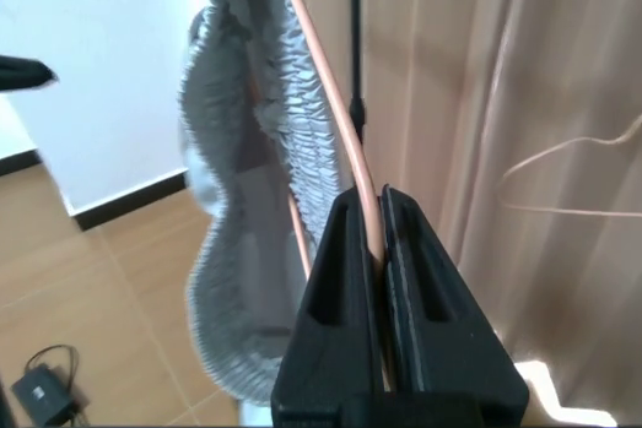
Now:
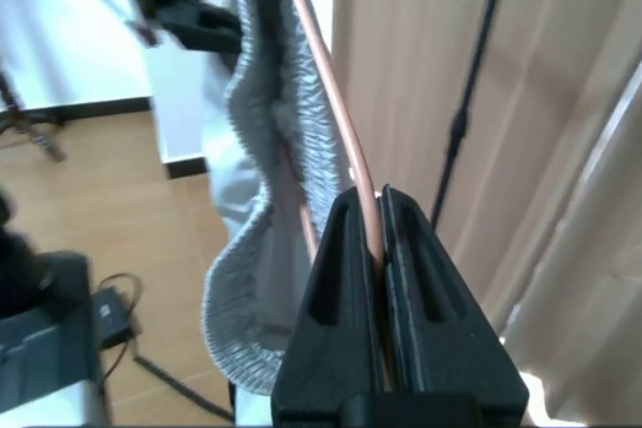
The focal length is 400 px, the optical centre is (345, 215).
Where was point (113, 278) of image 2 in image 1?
[42, 354]
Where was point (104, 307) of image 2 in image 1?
[37, 389]
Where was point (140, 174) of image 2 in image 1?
[47, 234]
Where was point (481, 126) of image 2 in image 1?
[383, 110]
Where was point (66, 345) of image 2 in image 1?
out of view
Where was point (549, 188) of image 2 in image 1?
[456, 154]
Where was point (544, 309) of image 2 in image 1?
[480, 267]
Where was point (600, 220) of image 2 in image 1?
[507, 174]
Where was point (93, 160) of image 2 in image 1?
out of view
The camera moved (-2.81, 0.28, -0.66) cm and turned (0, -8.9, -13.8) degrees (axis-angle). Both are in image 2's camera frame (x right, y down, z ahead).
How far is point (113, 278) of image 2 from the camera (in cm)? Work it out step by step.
Match in image 1: (42, 354)
Lens distortion: small
Corrected for the turn = (42, 354) rotated by (0, 8.9, 13.8) degrees = (109, 278)
Disparity in x = 109 − 113 = -4 px, too small to triangulate
Depth by eye ≈ 169.0 cm
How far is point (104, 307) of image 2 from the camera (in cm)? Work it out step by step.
Match in image 1: (37, 389)
Lens distortion: small
Corrected for the turn = (37, 389) rotated by (0, 8.9, 13.8) degrees = (98, 308)
Disparity in x = 98 − 104 = -6 px, too small to triangulate
Depth by eye ≈ 141.1 cm
